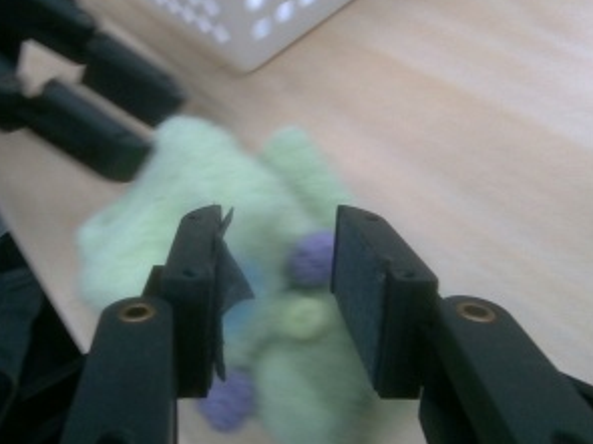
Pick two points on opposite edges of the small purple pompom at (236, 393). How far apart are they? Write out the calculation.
Real size ≈ 1.8 cm
Opposite edges: (211, 424), (251, 376)
Size in pixels = √((251 − 211)² + (424 − 376)²) = 62 px
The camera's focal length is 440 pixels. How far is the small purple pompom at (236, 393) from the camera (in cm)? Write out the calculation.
Distance from the camera = focal length × real size / size in pixels = 440 × 1.8 / 62 = 12.8 cm
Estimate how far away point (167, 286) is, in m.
0.071
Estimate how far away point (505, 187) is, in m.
0.162
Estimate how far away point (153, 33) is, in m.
0.268
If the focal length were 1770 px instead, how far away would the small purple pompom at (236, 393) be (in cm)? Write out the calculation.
Distance from the camera = focal length × real size / size in pixels = 1770 × 1.8 / 62 = 51.4 cm
